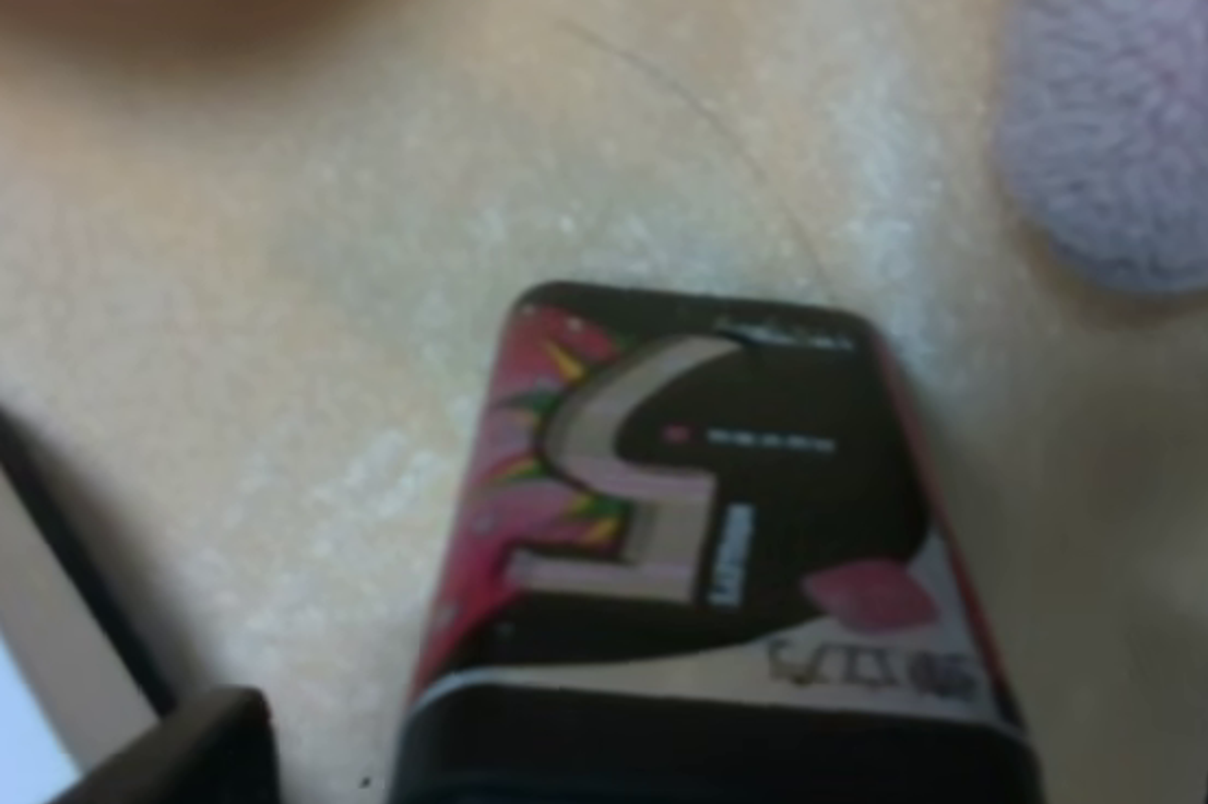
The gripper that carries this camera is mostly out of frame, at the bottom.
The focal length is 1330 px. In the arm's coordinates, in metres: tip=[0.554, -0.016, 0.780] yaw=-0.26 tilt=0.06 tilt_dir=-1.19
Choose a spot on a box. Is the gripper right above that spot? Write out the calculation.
Box: pixel (713, 636)
Going straight down, the gripper lands at: (701, 534)
Error right in the image ≈ -0.004 m
Error up in the image ≈ 0.029 m, ignoring height (the point only appears below the landing spot because of the viewpoint)
Image right, in the arm's axes = (cos(yaw), sin(yaw)) = (cos(-0.26), sin(-0.26)) = (0.966, -0.257)
Image up, in the arm's axes = (-sin(yaw), cos(yaw)) = (0.257, 0.966)
Move = error right × image right + error up × image up = -0.004 × (0.966, -0.257) + 0.029 × (0.257, 0.966) = (0.004, 0.029) m
Target = tip + move = (0.554, -0.016) + (0.004, 0.029) = (0.558, 0.013) m
Length of the move = √(0.004² + 0.029²) = 0.029 m
Lined up (within 0.02 m)? 0.029 ≥ 0.02, so no
